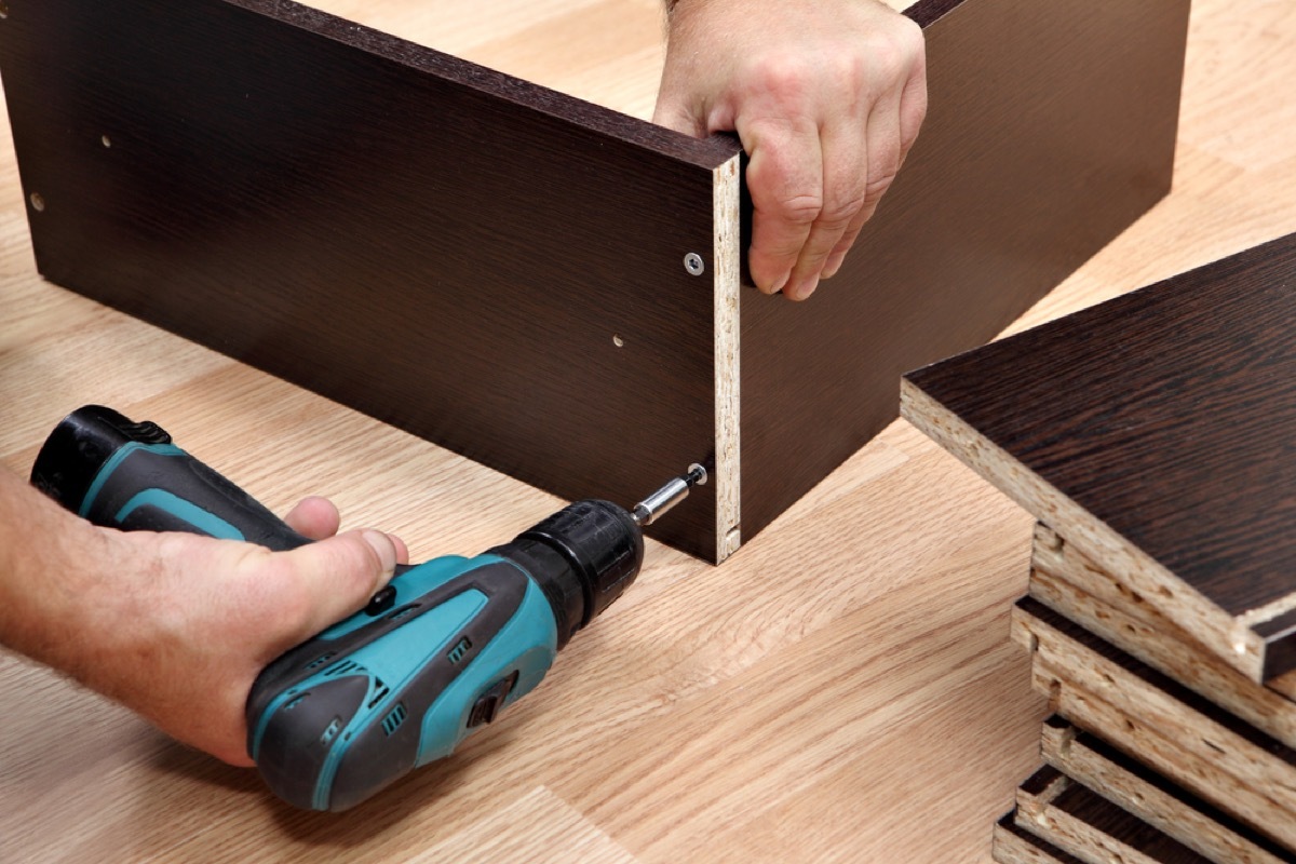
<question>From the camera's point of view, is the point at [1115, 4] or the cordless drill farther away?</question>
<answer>The point at [1115, 4]</answer>
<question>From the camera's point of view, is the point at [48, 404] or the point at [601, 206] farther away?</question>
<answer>The point at [48, 404]</answer>
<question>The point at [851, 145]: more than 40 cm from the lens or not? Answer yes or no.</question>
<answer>Yes</answer>
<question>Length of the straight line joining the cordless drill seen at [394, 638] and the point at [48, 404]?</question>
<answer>32.6 cm</answer>
